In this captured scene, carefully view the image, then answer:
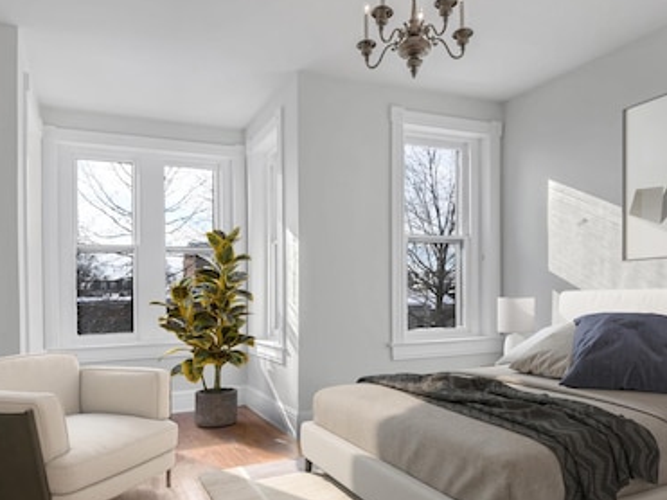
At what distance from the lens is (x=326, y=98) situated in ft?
13.5

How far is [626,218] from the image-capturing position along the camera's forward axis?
380cm

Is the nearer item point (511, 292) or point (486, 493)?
point (486, 493)

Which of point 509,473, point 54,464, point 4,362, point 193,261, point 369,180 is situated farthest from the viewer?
point 193,261

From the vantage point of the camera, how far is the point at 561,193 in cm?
432

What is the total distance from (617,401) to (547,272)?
6.89 feet

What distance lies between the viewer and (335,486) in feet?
9.51

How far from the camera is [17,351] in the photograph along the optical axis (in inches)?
120

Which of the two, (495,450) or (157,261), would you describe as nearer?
(495,450)

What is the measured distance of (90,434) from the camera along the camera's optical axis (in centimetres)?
254

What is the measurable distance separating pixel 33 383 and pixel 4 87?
1.82 metres

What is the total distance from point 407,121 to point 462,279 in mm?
1508

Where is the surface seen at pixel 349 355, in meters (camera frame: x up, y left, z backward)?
(-0.85, -0.12, -4.07)

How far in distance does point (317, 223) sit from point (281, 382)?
1.35 meters

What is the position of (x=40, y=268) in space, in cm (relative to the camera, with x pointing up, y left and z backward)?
(-17, 253, -432)

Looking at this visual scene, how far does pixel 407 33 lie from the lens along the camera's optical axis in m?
2.08

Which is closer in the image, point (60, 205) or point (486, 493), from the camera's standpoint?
point (486, 493)

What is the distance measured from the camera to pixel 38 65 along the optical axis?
3771 millimetres

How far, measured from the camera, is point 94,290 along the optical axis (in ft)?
15.6

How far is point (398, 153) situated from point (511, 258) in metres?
1.44

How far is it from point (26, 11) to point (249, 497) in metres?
3.09

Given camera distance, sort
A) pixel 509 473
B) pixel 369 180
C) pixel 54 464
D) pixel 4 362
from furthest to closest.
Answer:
pixel 369 180
pixel 4 362
pixel 54 464
pixel 509 473

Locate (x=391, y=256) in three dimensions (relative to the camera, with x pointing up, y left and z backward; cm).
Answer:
(-7, -47, -429)
